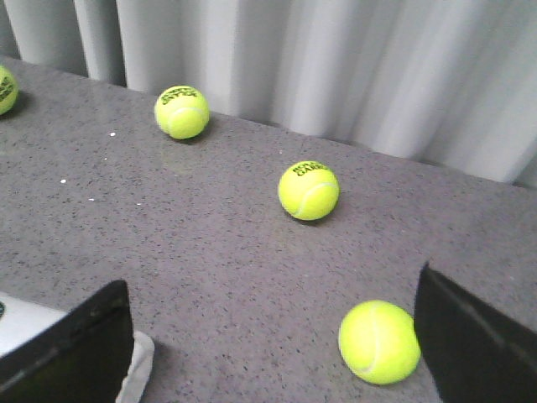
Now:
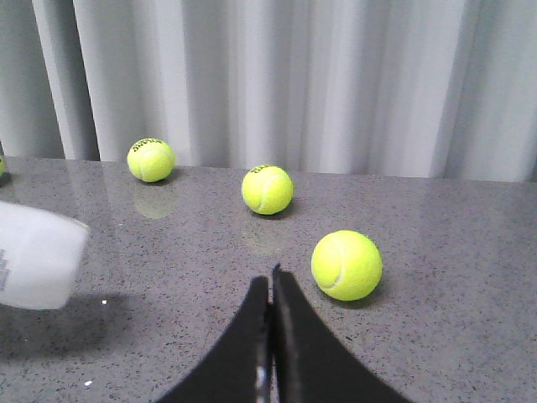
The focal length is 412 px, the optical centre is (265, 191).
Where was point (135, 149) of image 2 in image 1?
[164, 102]
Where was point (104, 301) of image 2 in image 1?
hidden
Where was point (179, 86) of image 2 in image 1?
[224, 23]
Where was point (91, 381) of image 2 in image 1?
out of view
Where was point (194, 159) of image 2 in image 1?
[232, 107]
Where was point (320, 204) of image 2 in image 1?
[365, 208]
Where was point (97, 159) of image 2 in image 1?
[124, 85]
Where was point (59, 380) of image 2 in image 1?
out of view
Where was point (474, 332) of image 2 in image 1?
out of view
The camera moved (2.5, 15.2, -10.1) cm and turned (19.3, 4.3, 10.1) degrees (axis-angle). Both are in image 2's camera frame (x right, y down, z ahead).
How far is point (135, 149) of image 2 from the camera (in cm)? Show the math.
Match in image 1: (164, 102)
Lens distortion: small
Without the rotation = (164, 102) rotated by (-19.3, -4.3, -10.1) degrees = (129, 264)
Disparity in y = 264 - 149 = 115 px
Pixels from centre = 264 - 191 = 73 px
Depth = (focal length * move down - pixels from centre * move ahead) / disparity = (412 * 15.2 - 73 * (-10.1)) / 115 = (6262.4 - (-737.3)) / 115 = 6999.7 / 115 = 60.9 cm
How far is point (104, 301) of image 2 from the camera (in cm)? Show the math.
Match in image 1: hidden, so can't triangulate
Depth: about 39.9 cm
